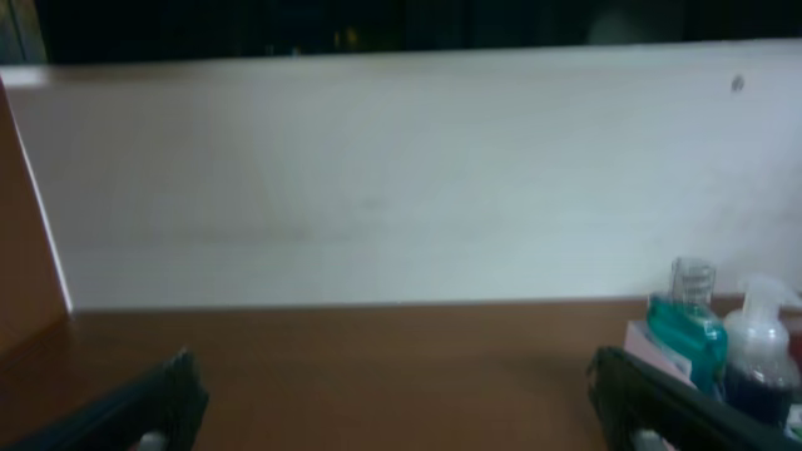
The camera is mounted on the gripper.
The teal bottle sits 35.8 centimetres from the camera.
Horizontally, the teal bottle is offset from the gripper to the right.
